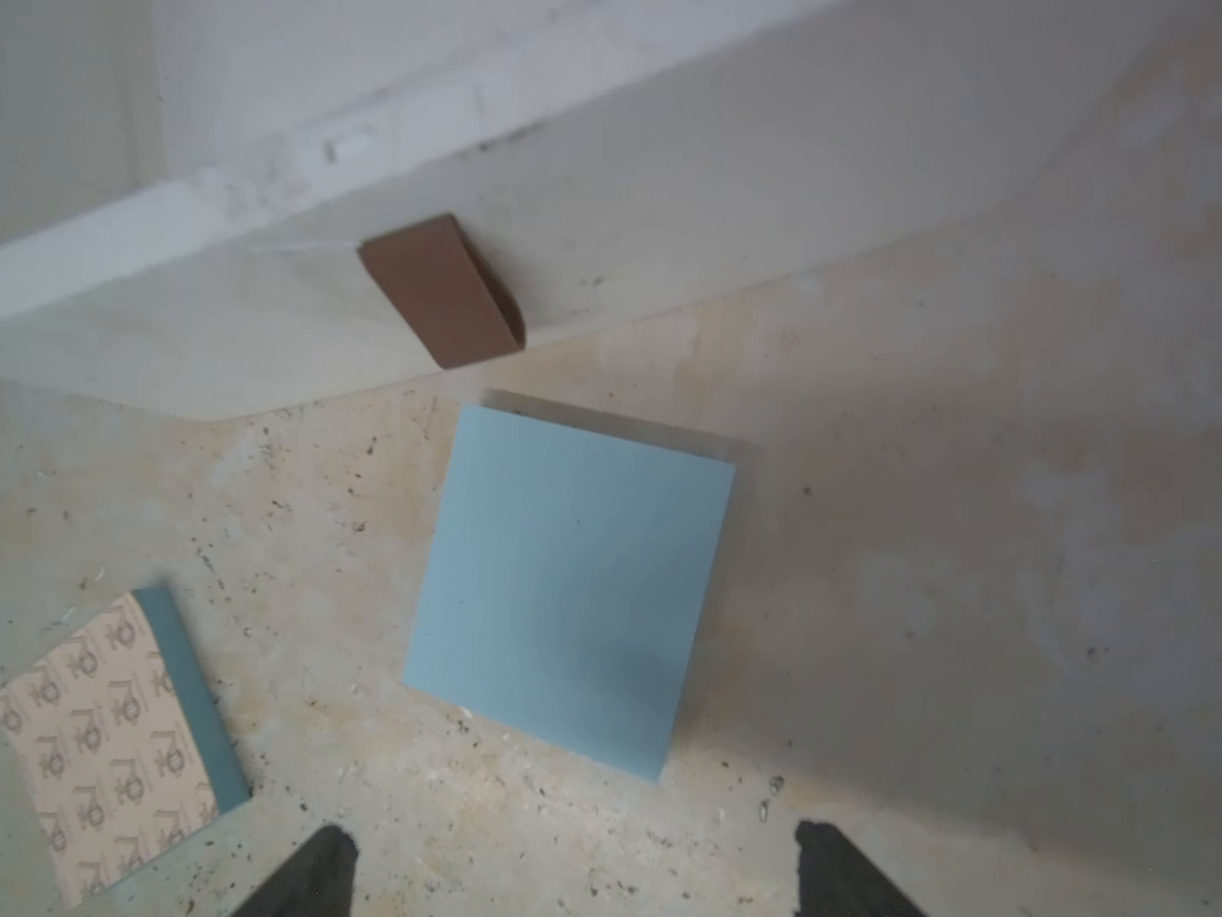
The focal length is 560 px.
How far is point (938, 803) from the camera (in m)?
0.129
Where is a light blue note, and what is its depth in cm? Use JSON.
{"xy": [581, 522], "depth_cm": 14.2}
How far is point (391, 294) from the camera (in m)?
0.104
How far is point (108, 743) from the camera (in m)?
0.190
